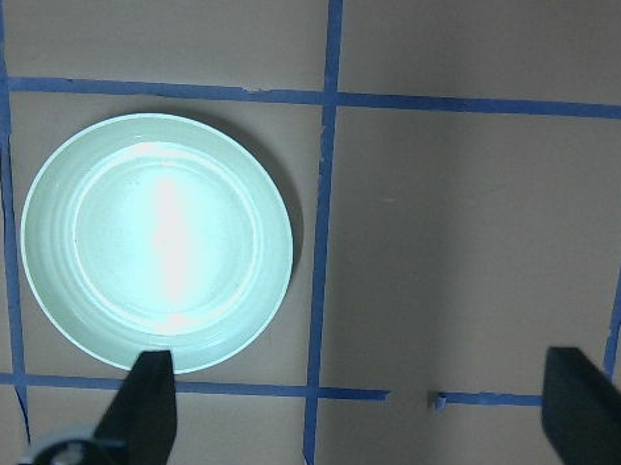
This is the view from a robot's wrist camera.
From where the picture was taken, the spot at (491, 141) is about 45.2 centimeters away.
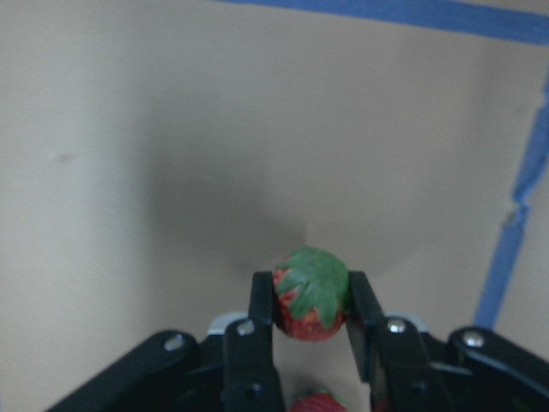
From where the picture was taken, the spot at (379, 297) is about 16.6 centimeters away.
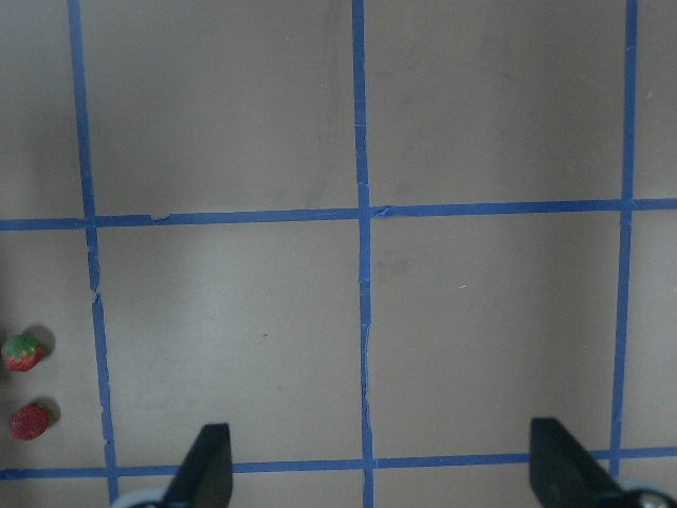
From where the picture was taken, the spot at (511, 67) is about 42.3 centimeters away.
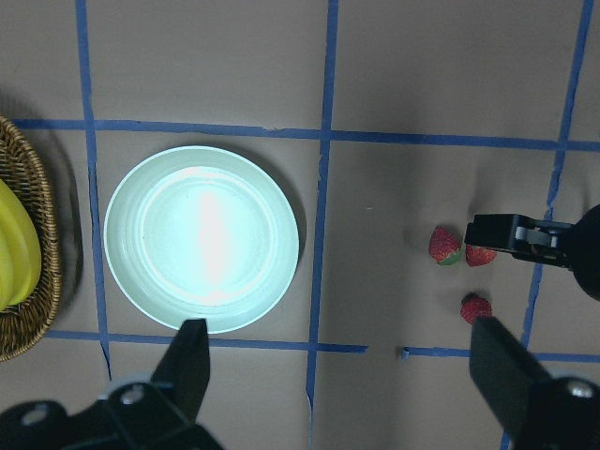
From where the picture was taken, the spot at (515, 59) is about 42.0 centimeters away.
